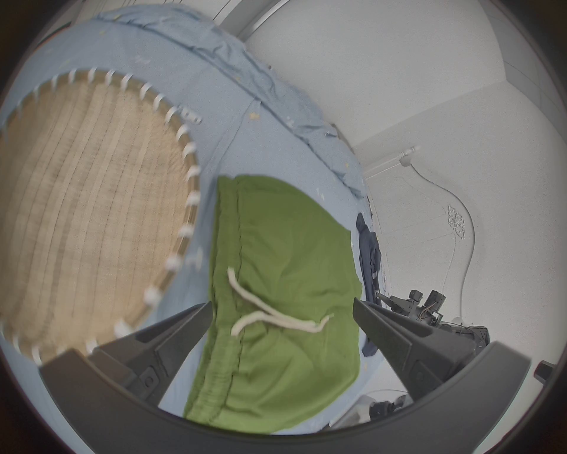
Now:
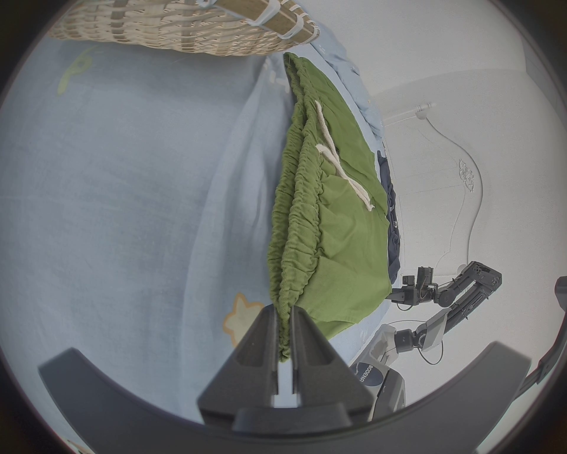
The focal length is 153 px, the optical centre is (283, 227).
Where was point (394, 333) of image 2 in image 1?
[370, 405]
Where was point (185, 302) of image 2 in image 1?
out of view
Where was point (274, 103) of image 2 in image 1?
[184, 294]
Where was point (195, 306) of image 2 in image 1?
out of view
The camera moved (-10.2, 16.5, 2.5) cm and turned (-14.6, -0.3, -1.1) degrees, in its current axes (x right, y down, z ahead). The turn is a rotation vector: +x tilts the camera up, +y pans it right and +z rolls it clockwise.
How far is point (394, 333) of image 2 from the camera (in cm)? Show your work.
In image 1: (370, 405)
Lens distortion: too large to triangulate
Depth by eye ≈ 41.0 cm
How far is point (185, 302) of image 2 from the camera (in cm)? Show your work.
In image 1: out of view, so can't triangulate
Depth by eye ≈ 6.7 cm
